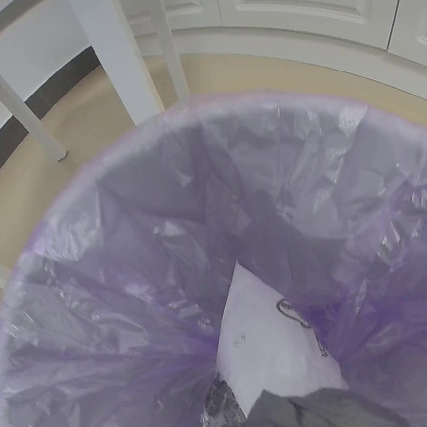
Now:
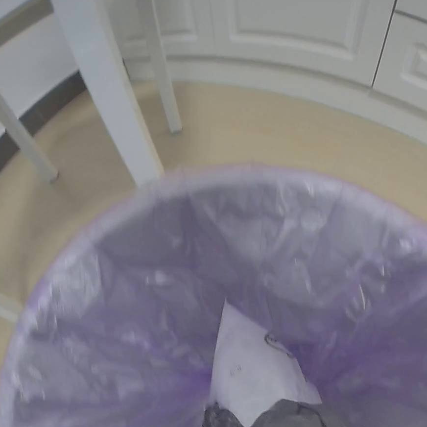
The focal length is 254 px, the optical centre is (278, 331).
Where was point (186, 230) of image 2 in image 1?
[196, 162]
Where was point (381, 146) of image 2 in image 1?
[399, 108]
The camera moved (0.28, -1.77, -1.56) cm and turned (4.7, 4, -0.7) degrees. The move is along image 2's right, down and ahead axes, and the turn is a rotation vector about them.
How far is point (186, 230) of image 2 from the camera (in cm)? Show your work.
Same point in image 1: (196, 162)
Lens distortion: too large to triangulate
Estimated depth: about 11.7 cm
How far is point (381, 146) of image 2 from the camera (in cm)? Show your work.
Same point in image 1: (399, 108)
Lens distortion: too large to triangulate
Estimated depth: about 45.2 cm
